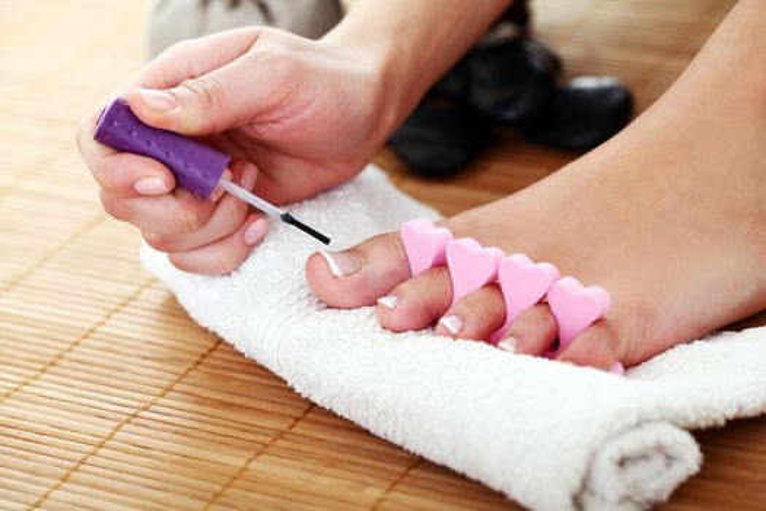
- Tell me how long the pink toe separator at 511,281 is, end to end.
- 8.7 cm
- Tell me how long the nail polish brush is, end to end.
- 8.6 cm
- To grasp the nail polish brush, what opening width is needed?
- 1.3 cm
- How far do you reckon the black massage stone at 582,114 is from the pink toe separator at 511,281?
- 20.6 cm
